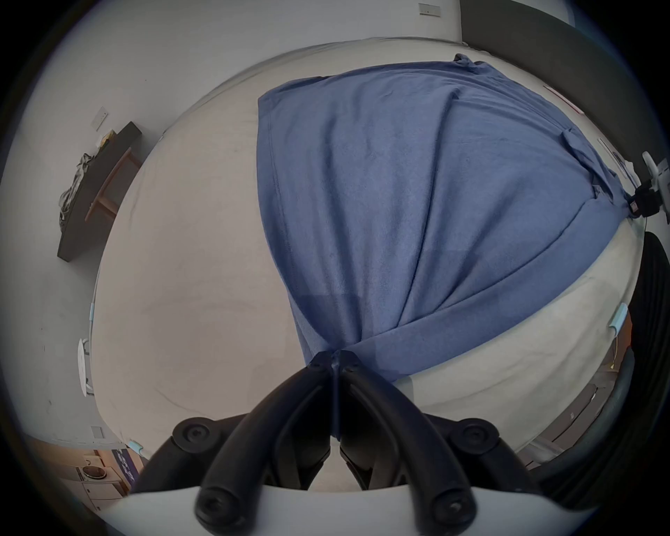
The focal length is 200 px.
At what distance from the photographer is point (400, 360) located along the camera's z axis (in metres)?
0.105

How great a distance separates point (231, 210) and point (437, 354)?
21.1 centimetres

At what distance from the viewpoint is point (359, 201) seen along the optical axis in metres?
0.142

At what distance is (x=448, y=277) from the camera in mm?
112

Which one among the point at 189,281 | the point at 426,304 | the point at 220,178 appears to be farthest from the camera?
the point at 220,178

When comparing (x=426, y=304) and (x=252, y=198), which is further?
(x=252, y=198)

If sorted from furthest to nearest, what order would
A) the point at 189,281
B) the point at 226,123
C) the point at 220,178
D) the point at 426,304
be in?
the point at 226,123 → the point at 220,178 → the point at 189,281 → the point at 426,304

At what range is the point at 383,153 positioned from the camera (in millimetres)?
155

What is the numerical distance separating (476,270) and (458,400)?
8.8cm

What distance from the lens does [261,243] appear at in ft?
0.494

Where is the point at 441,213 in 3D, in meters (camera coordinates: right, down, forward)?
(0.075, -0.039, 0.124)

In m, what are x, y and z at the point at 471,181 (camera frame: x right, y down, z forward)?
(0.111, -0.071, 0.127)

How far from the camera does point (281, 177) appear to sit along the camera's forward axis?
0.569ft

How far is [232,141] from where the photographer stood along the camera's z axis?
24.4cm

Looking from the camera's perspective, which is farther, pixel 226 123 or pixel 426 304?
pixel 226 123

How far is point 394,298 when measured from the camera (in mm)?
114

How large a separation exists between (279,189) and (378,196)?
0.090m

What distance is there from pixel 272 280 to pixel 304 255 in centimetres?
2.8

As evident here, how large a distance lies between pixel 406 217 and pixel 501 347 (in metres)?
0.116

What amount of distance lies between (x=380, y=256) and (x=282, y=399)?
0.317 feet

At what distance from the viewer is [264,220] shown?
0.153 metres

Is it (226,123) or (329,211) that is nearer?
(329,211)

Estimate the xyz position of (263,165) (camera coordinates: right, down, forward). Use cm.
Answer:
(-7.7, -11.2, 18.7)
